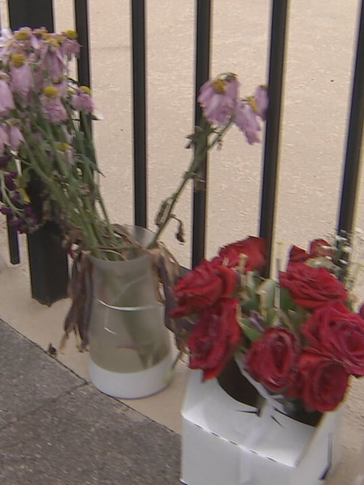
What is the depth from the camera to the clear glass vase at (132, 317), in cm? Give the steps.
Edge pixels: (132, 258), (132, 399)
True size parallel to the image plane ≈ 23.4 cm
Apparent size = 399 − 258 = 141 px
Focal length ≈ 800 px
Distance = focal length × true size ÷ apparent size = 800 × 23.4 ÷ 141 = 132.8 cm
